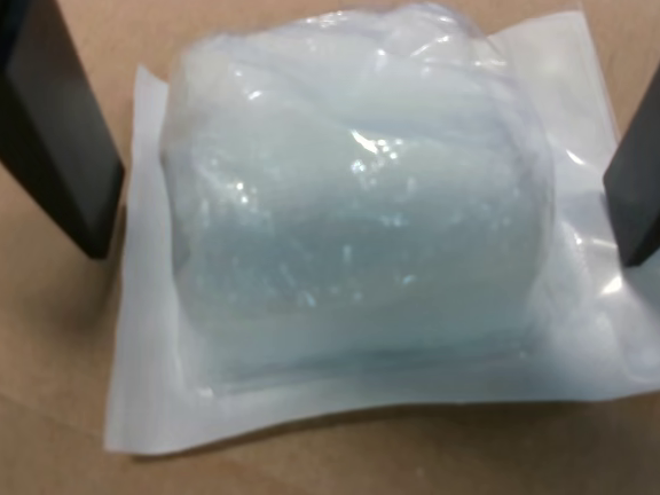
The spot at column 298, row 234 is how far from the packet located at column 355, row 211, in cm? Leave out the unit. 0.8
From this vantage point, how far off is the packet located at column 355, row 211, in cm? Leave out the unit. 9.0
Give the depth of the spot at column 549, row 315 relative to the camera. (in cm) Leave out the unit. 10.4
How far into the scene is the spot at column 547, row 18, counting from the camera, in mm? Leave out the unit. 139
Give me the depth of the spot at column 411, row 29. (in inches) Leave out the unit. 4.2
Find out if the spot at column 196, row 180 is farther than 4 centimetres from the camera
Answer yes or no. yes
